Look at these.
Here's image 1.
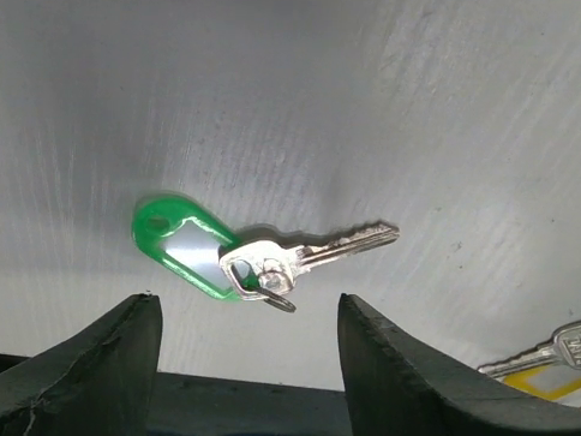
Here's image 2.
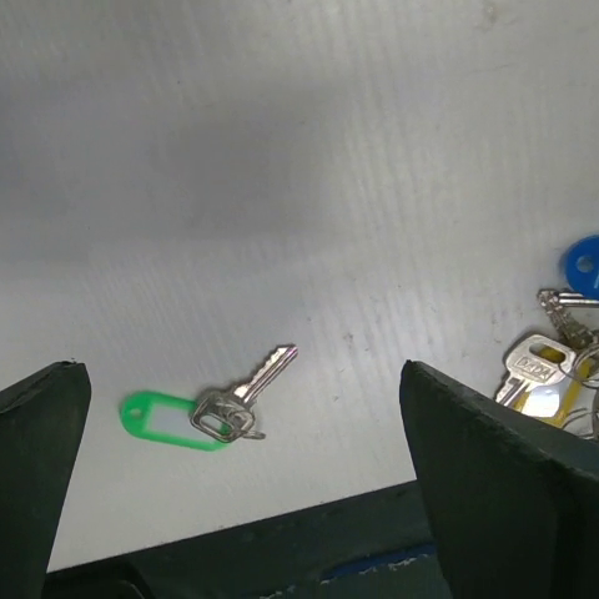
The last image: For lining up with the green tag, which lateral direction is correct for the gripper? Left
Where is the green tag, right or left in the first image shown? Left
